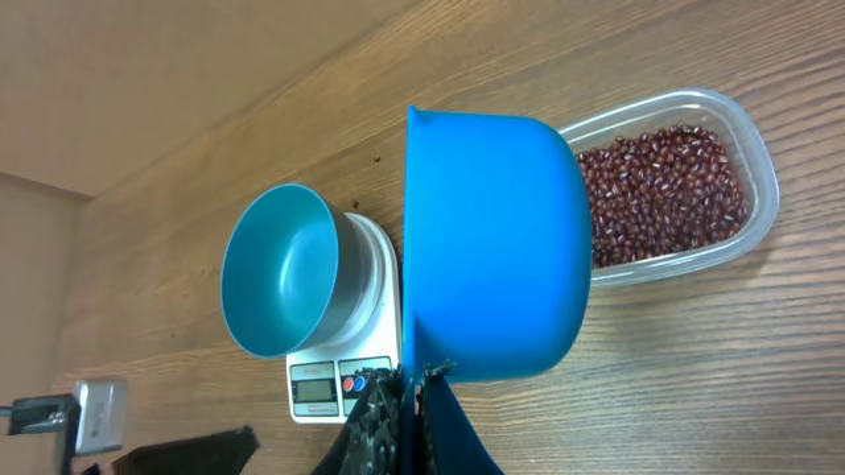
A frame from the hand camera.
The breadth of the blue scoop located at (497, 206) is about 42 millimeters.
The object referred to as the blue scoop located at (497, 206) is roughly 65 millimeters long.
